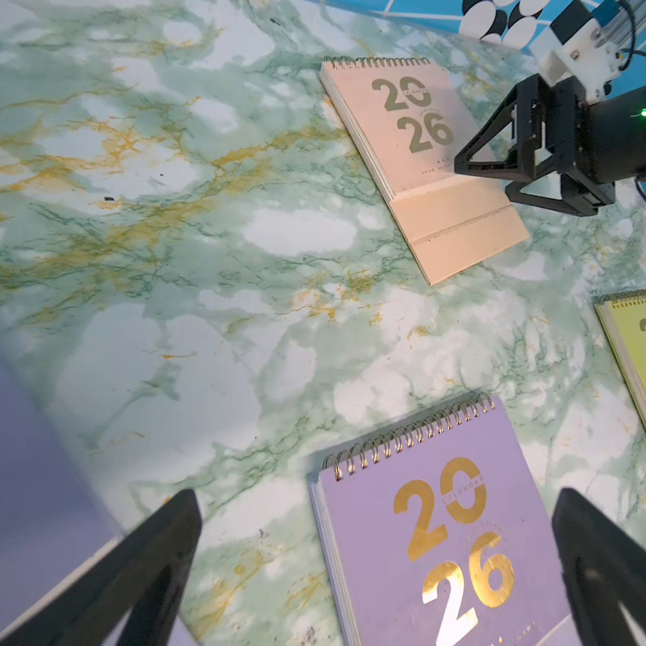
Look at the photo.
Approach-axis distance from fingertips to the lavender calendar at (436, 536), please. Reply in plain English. Counting only the direction the gripper points, the lavender calendar at (436, 536) is ahead of the jaw tips by 7.4 centimetres.
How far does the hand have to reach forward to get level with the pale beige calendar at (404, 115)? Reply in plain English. In the pointing direction, the distance still to close between the jaws and the pale beige calendar at (404, 115) is 33.3 centimetres.
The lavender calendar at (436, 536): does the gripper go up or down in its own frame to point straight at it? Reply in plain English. For pointing at the lavender calendar at (436, 536), the required vertical shift in the gripper's own frame is down.
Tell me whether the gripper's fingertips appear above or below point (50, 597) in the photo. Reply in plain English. The gripper's fingertips appear above point (50, 597) in the photo.
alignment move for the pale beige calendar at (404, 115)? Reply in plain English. In the wrist camera view, aligning the jaws with the pale beige calendar at (404, 115) takes a move of 3.4 centimetres right and 8.2 centimetres up.
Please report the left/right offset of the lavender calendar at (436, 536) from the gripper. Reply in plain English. The left/right gap between the gripper fingers and the lavender calendar at (436, 536) measures 4.1 centimetres right.
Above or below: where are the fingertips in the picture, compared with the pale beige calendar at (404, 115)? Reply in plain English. In the picture, the fingertips are below the pale beige calendar at (404, 115).
